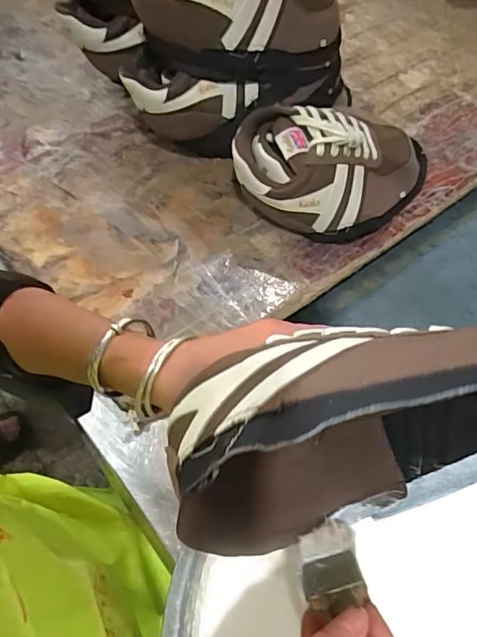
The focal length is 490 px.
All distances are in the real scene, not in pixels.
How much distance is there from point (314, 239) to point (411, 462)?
14.91 inches

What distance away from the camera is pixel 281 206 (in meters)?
0.587

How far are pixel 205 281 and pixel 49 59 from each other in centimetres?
49.8

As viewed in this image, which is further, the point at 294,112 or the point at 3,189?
the point at 3,189

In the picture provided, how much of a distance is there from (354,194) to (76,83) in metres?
0.475

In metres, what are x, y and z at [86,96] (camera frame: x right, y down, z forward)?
(-0.208, -0.306, 0.809)

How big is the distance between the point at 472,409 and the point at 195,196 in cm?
50.2

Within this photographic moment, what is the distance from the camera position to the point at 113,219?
2.191 feet

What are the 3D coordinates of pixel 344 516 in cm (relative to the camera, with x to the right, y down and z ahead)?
(7.4, 13.8, 31.0)

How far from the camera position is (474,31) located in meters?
0.862

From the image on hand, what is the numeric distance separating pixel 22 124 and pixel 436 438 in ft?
2.375

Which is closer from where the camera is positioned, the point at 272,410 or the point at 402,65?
the point at 272,410

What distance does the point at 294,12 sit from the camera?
61.8cm

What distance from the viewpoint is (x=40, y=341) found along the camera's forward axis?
0.329 m

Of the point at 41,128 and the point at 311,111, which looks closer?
the point at 311,111

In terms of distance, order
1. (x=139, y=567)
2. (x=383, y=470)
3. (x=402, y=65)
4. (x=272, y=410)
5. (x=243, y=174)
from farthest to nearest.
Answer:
(x=402, y=65)
(x=243, y=174)
(x=139, y=567)
(x=383, y=470)
(x=272, y=410)

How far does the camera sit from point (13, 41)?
2.967 feet

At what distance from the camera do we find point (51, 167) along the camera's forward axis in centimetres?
72.1

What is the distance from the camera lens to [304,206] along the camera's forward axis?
58.0 centimetres

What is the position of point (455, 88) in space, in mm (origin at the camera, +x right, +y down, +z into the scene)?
(347, -346, 782)

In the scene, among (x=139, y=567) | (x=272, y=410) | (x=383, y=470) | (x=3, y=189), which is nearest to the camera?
(x=272, y=410)

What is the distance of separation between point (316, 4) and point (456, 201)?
294 millimetres

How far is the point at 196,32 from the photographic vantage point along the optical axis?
23.30 inches
